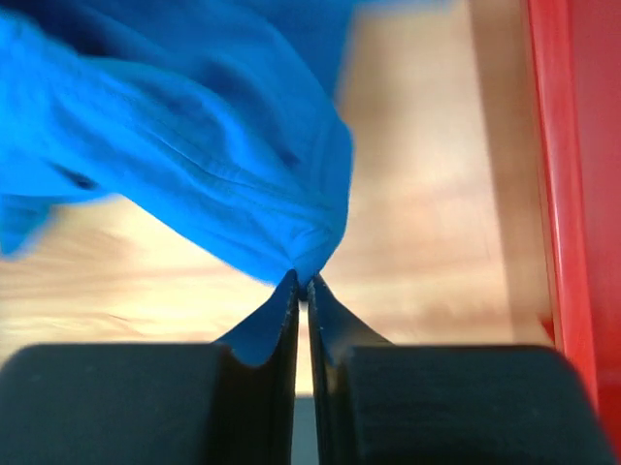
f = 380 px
Out of the spot at pixel (217, 295) and the spot at pixel (568, 347), closest to the camera is the spot at pixel (568, 347).
Relative to the spot at pixel (358, 257), the spot at pixel (95, 294) is further back by 71 mm.
The distance from the camera to the spot at pixel (47, 170) is 272 mm.
The camera depth at the spot at pixel (397, 185) is 263 mm.
A straight line from the spot at pixel (47, 170) to the spot at pixel (95, 294) would be 136 mm long.
The spot at pixel (537, 32) is at a depth of 157 mm.
A string stretched from the spot at pixel (568, 347) to the spot at pixel (358, 257) would measure 140 mm.
A straight line from the spot at pixel (217, 295) to the spot at pixel (397, 185) would be 176 mm long.
